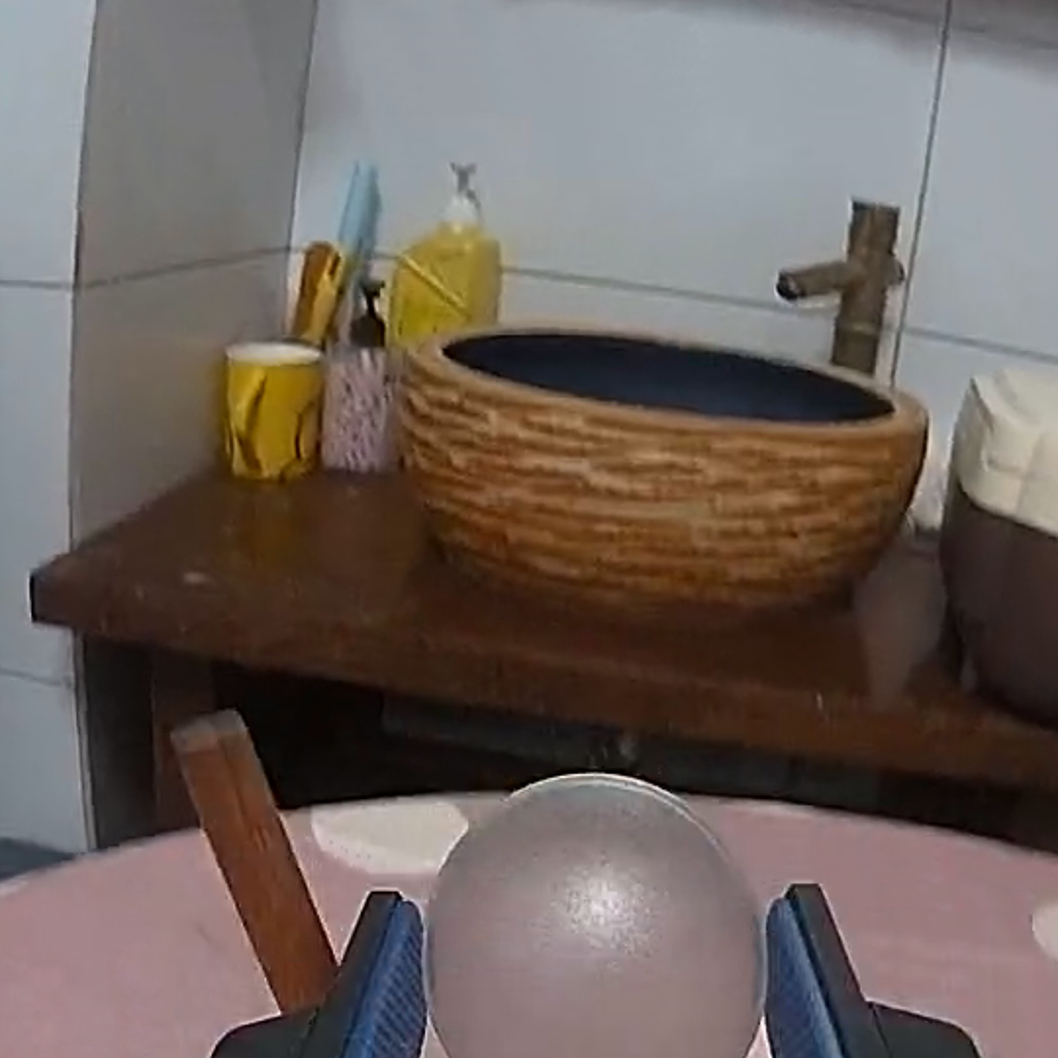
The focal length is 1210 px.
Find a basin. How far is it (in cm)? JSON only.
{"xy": [588, 463], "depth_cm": 71.1}
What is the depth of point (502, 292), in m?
1.104
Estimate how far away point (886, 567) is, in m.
0.939
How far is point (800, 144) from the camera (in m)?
1.028
